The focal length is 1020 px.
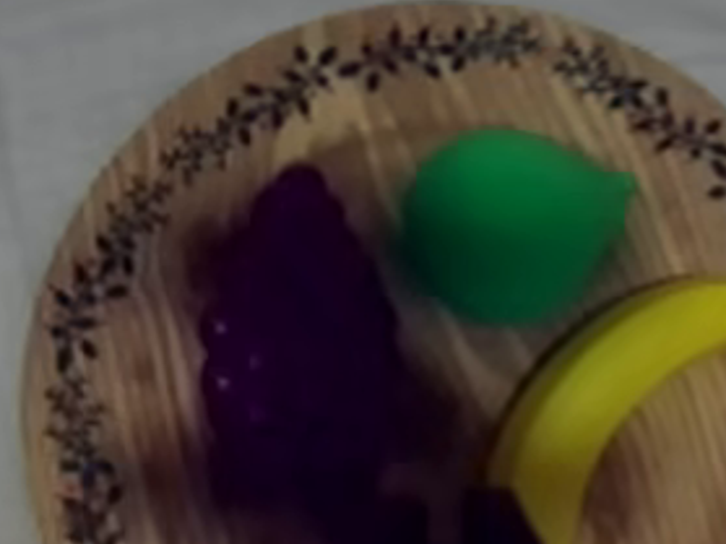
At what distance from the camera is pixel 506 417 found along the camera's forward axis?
336mm

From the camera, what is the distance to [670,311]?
322mm

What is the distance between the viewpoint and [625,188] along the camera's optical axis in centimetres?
35.1

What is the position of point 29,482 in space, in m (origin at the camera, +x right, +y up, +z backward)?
(-0.115, -0.071, -0.329)

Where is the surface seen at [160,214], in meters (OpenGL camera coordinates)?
(-0.072, 0.020, -0.353)

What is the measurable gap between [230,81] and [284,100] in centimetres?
2.2

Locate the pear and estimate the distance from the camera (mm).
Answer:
(516, 219), 309 mm

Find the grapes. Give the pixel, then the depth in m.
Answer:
[295,329], 0.306 m

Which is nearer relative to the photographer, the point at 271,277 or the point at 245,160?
the point at 271,277

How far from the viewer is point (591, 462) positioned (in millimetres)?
314

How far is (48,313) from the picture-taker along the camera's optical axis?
0.342m

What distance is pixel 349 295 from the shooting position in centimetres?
31.3

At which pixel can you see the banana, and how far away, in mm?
(612, 399), 315 mm

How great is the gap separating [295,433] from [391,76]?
5.52 inches

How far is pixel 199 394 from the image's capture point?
0.309 metres

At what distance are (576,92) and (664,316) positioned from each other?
0.096 metres

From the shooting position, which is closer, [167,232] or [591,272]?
[591,272]

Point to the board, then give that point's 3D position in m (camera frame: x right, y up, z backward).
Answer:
(115, 295), at (-0.086, -0.008, -0.345)

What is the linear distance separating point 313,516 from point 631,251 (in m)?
0.147

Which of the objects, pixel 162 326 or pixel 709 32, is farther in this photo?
pixel 709 32

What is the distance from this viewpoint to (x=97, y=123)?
14.43 inches
